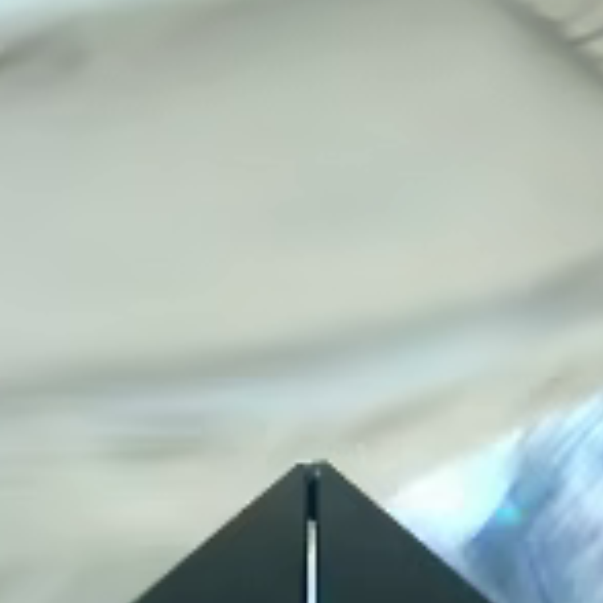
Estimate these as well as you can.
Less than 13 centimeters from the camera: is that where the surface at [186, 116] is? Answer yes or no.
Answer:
No.
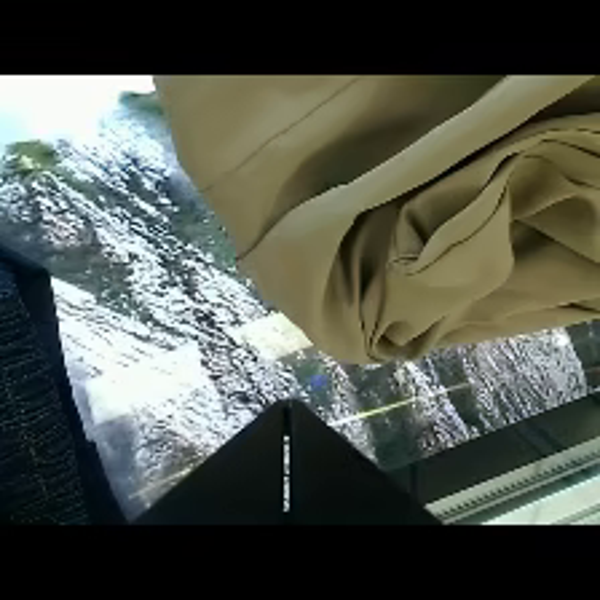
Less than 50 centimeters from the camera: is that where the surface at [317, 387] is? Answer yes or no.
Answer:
Yes.
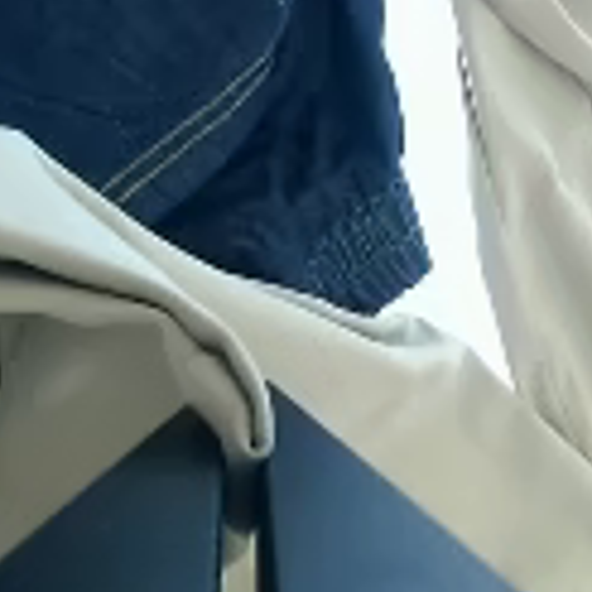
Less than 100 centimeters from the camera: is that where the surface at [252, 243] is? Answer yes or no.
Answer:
Yes.
